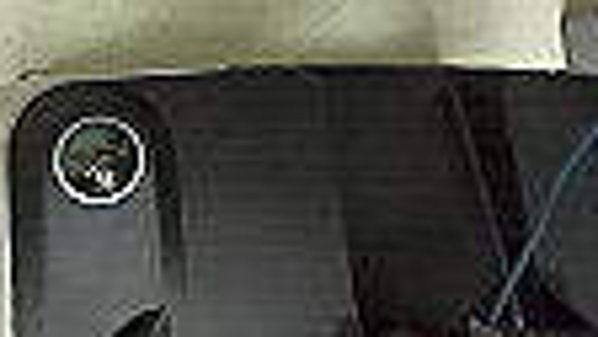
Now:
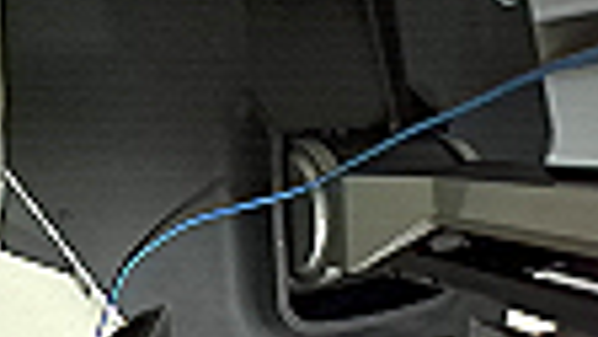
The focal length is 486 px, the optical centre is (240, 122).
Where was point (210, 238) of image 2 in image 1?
out of view
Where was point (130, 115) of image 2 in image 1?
out of view
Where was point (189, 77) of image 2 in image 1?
[278, 328]
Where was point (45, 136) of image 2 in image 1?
out of view
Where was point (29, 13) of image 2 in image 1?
[56, 267]
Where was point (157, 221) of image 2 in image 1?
out of view
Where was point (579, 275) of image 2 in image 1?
out of view
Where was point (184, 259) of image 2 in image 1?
out of view
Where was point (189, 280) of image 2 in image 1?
out of view
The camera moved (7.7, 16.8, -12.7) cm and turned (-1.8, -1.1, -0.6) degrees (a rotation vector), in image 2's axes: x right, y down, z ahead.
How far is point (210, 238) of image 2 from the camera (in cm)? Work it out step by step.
In image 1: out of view, so can't triangulate
Estimated depth: about 42.8 cm
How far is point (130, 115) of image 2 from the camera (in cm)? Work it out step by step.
In image 1: out of view, so can't triangulate
Estimated depth: about 43.0 cm
